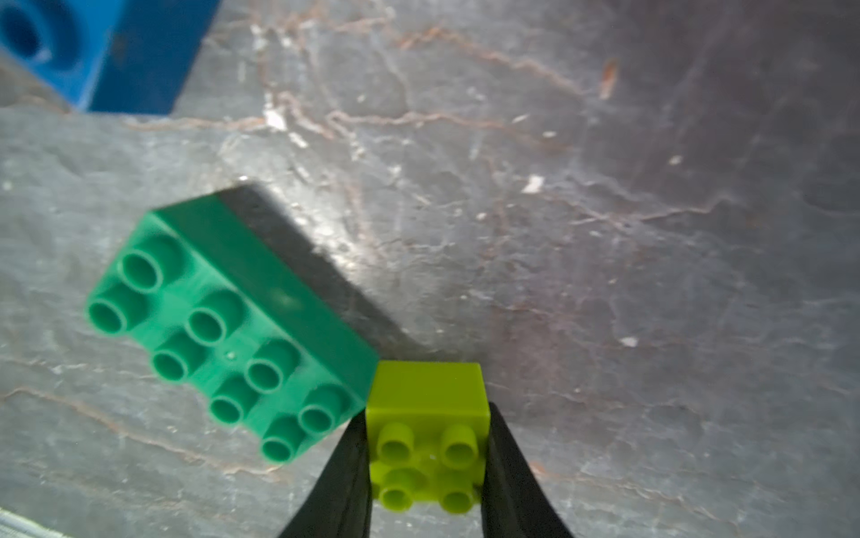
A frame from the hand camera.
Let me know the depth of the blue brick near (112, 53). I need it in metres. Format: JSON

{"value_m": 0.053}

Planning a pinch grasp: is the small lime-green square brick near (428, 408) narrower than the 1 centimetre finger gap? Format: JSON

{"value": false}

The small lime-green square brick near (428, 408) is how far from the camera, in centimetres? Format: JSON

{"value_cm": 7.8}

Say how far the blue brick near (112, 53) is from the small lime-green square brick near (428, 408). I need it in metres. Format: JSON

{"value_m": 0.093}

